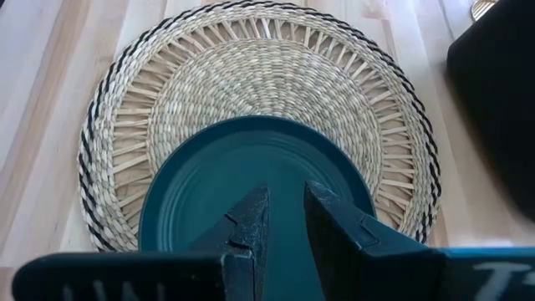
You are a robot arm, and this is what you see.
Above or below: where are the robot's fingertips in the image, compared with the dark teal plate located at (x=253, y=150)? below
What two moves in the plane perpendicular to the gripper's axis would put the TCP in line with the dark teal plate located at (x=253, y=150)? left by 0.023 m, then down by 0.040 m
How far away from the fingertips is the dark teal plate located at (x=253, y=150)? around 0.159 m
